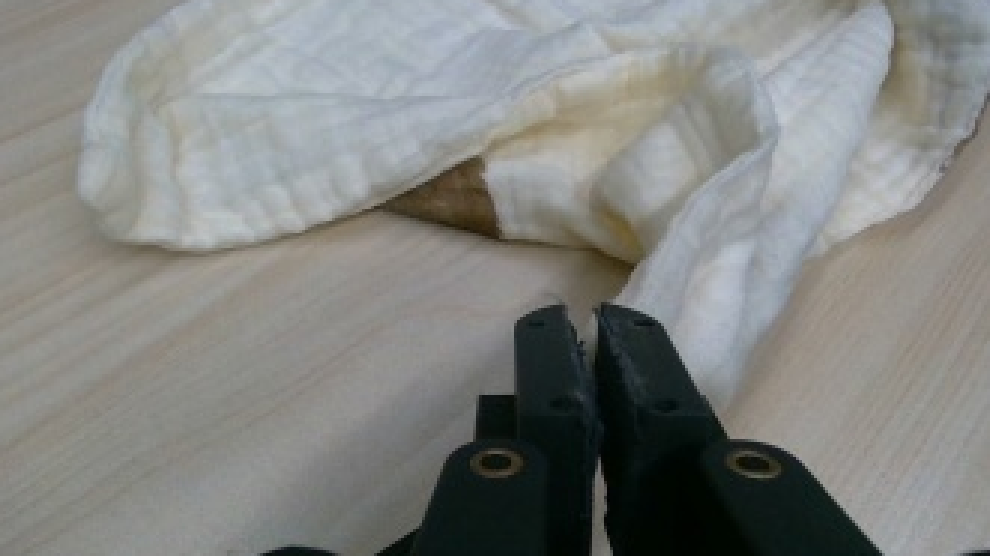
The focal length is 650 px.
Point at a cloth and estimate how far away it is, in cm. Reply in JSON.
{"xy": [686, 115], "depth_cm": 16.6}
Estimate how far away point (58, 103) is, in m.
0.18
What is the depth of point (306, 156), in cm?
17.0
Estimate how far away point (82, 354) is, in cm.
14.5
